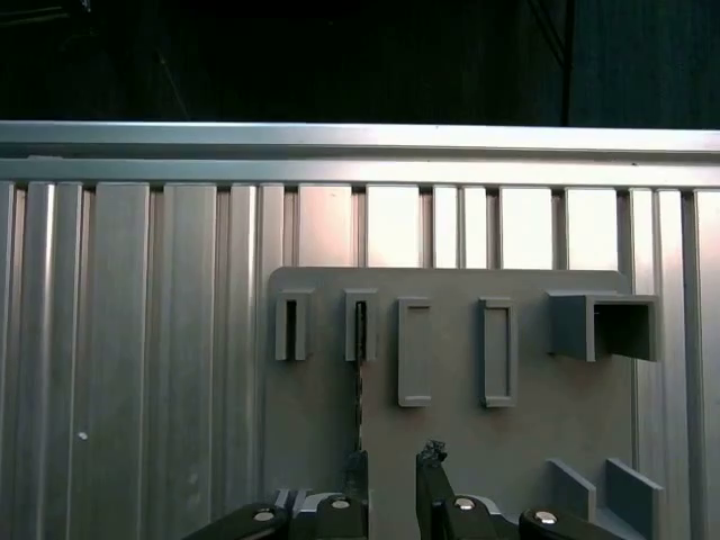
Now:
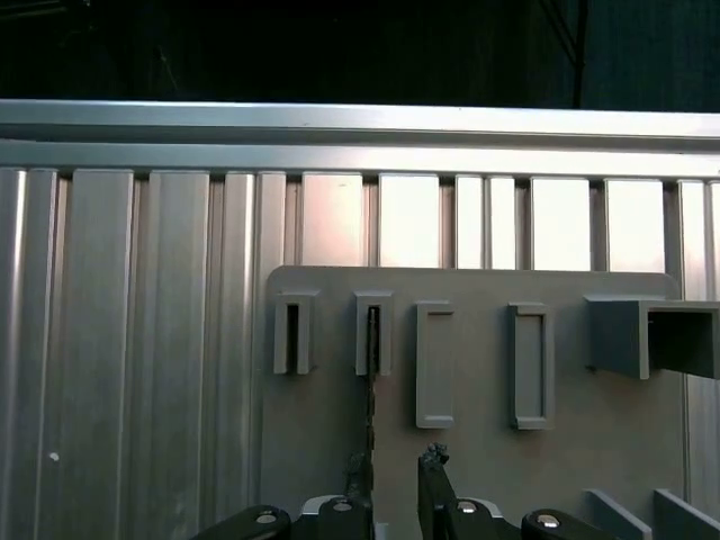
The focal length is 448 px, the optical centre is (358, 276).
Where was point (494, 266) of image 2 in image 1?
[467, 265]
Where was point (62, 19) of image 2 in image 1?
[63, 24]
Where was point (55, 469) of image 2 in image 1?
[84, 446]
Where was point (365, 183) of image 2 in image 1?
[354, 193]
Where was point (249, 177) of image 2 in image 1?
[251, 188]
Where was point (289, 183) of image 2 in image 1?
[287, 193]
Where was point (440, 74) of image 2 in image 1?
[433, 76]
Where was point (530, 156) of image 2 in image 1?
[499, 168]
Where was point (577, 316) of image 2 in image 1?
[539, 309]
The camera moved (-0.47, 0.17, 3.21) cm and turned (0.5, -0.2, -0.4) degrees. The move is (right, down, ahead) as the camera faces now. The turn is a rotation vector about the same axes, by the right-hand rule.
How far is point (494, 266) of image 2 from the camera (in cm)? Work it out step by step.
Match in image 1: (467, 265)
Lens distortion: small
Without the rotation = (467, 265) rotated by (-0.5, 0.2, 0.4) degrees = (469, 270)
Disparity in x = 469 - 494 = -25 px
Pixels from centre = 469 - 358 = 111 px
Depth = (focal length * move right - pixels from centre * move ahead) / disparity = (448 * (-0.47) - 111 * 3.21) / (-25) = (-210.56 - 356.31) / (-25) = -566.87 / (-25) = 22.7 cm
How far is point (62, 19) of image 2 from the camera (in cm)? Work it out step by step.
Match in image 1: (63, 24)
Lens distortion: small
Without the rotation = (63, 24) rotated by (-0.5, 0.2, 0.4) degrees = (68, 28)
Disparity in y = 28 - 19 = 9 px, too small to triangulate
Depth ≈ 107.9 cm
